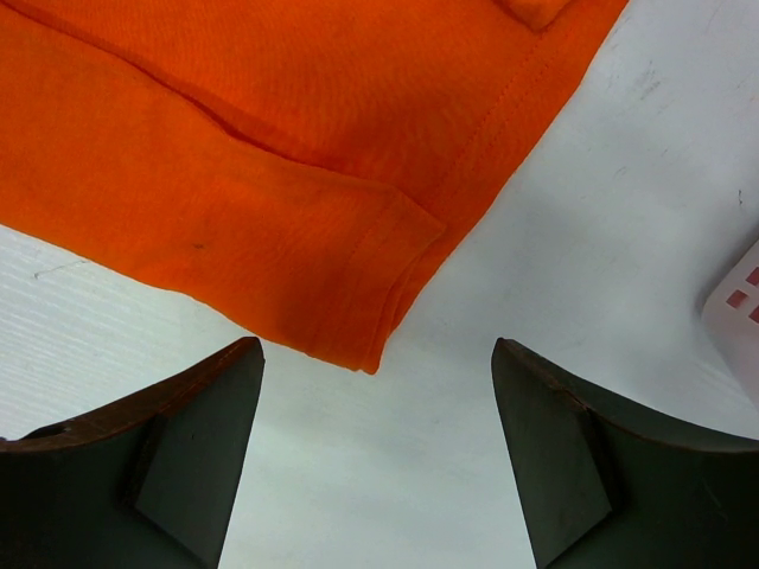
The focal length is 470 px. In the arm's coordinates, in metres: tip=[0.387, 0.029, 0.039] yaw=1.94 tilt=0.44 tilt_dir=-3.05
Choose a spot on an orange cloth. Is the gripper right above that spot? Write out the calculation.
Orange cloth: pixel (282, 162)
Going straight down, the gripper lands at: (366, 305)
Gap right in the image: about -0.026 m
Gap up in the image: about 0.054 m
Image right, in the arm's axes = (cos(yaw), sin(yaw)) = (cos(1.94), sin(1.94)) = (-0.361, 0.933)
Image up, in the arm's axes = (-sin(yaw), cos(yaw)) = (-0.933, -0.361)
Move = gap right * image right + gap up * image up = -0.026 * (-0.361, 0.933) + 0.054 * (-0.933, -0.361) = (-0.041, -0.044) m
Goal = tip + move = (0.387, 0.029) + (-0.041, -0.044) = (0.346, -0.015) m
Length of the move = sqrt((-0.041)^2 + (-0.044)^2) = 0.060 m
Lined up (within 0.02 m)? 0.060 >= 0.02, so no
